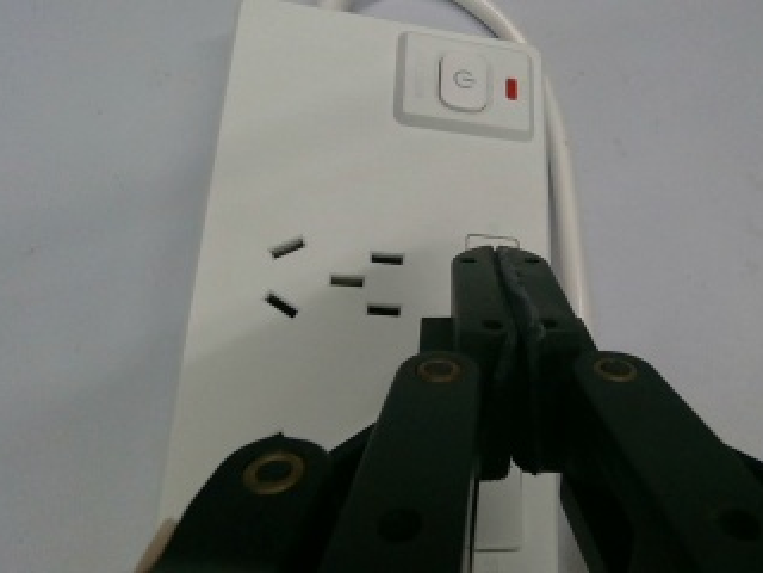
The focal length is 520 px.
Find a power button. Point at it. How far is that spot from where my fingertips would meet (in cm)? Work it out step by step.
Where the fingertips would meet: pixel (504, 321), depth ≈ 11.4 cm
Power button: pixel (466, 84), depth ≈ 13.7 cm
Ahead = object depth − fingertip depth = 13.7 − 11.4 = 2.3 cm
Right of the fingertips ≈ -0.8 cm
Down from the fingertips ≈ -6.1 cm
Distance = √(ahead² + right² + down²) = √(2.3² + (-0.8)² + (-6.1)²) = 6.6 cm
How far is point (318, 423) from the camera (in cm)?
11.2
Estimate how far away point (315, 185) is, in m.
0.125
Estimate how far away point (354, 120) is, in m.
0.131
